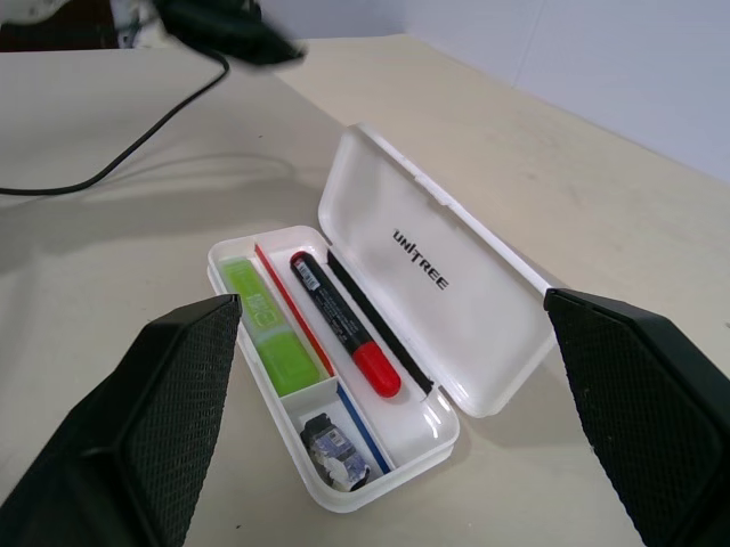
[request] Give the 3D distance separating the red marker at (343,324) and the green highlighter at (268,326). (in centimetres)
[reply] 4.6
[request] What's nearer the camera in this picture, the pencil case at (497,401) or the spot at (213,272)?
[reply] pencil case at (497,401)
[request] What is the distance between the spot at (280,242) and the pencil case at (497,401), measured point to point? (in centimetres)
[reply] 19.8
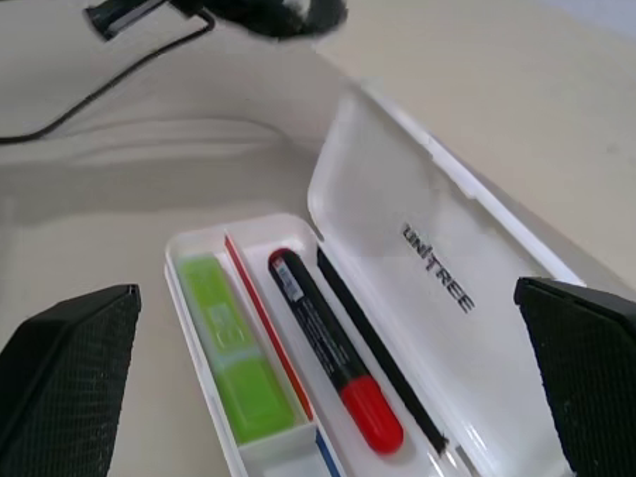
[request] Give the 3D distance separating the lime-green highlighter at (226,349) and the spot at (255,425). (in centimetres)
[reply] 4.3
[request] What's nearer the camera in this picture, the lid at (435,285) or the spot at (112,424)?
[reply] spot at (112,424)
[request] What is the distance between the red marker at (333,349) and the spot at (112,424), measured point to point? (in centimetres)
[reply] 18.3
